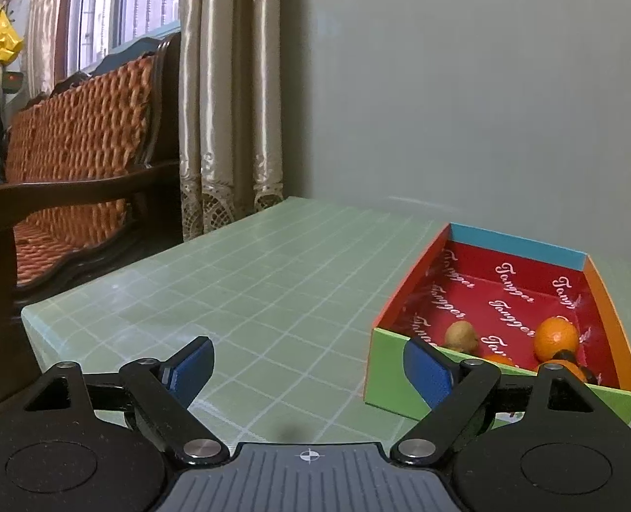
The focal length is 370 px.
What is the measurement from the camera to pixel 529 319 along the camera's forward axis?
0.30 meters

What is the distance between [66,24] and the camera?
1.25 meters

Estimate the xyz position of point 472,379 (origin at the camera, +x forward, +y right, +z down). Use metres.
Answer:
(0.086, 0.041, 0.033)

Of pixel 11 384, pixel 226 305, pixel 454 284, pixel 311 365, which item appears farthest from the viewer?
pixel 11 384

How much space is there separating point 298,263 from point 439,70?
1.426 ft

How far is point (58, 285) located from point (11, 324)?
14.3 cm

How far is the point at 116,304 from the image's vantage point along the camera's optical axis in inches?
12.37

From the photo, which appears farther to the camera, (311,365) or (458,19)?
(458,19)

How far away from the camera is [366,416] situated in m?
0.20

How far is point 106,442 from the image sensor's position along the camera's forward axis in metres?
0.06

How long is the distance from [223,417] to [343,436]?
71 millimetres

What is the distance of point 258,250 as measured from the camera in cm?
45.3

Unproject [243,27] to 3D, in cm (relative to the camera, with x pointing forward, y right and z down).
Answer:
(62.1, -14.2, -45.9)

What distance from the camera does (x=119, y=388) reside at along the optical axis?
82 millimetres

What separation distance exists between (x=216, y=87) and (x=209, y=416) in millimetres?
608

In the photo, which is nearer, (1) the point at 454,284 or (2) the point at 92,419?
(2) the point at 92,419

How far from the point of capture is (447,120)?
22.90 inches
